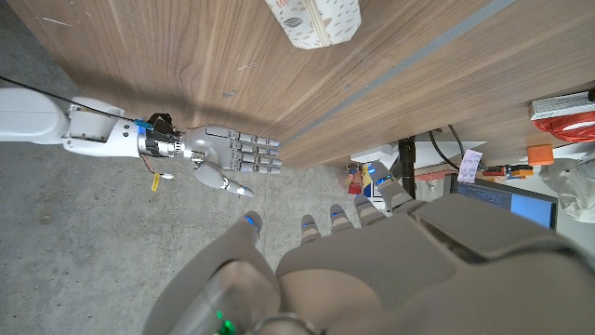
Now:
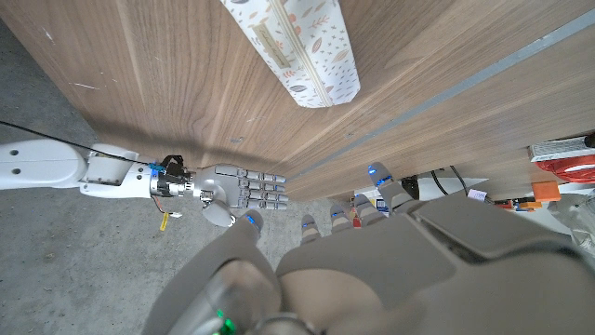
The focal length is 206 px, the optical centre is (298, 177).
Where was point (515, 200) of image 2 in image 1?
[508, 168]
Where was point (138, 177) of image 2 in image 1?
[125, 134]
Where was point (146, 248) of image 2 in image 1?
[143, 212]
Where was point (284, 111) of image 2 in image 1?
[278, 55]
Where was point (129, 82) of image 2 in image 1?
[105, 16]
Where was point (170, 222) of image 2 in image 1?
[165, 186]
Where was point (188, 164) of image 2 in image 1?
[177, 124]
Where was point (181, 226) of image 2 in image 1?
[177, 191]
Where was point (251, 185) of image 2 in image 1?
[244, 148]
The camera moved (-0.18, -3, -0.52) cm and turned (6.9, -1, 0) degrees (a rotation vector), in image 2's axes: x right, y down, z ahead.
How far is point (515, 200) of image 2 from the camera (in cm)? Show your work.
Same point in image 1: (508, 168)
Lens distortion: small
Corrected for the turn = (508, 168) rotated by (-6.9, 1, 0) degrees = (516, 193)
Parallax in y = 193 − 200 = -7 px, too small to triangulate
Depth by eye ≈ 131.7 cm
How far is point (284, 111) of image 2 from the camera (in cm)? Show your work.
Same point in image 1: (278, 55)
Lens distortion: small, but non-square pixels can throw off triangulation
Depth by eye ≈ 32.4 cm
